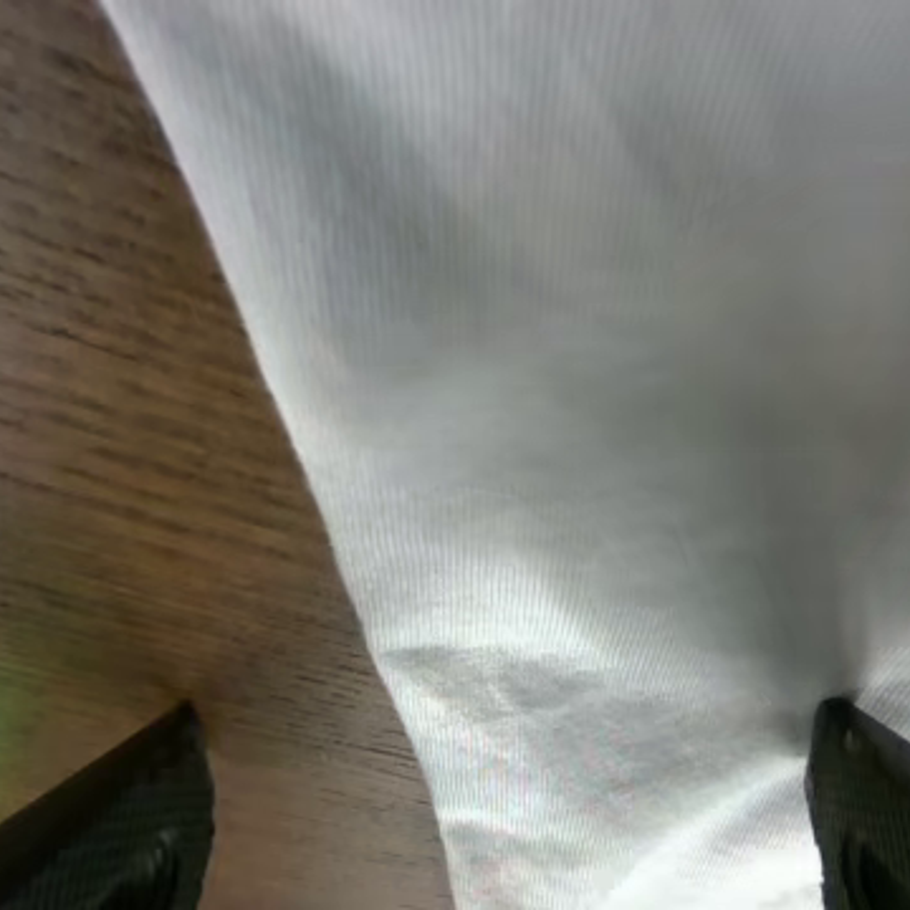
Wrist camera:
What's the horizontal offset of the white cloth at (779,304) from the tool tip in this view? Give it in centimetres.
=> 2.1 centimetres to the right
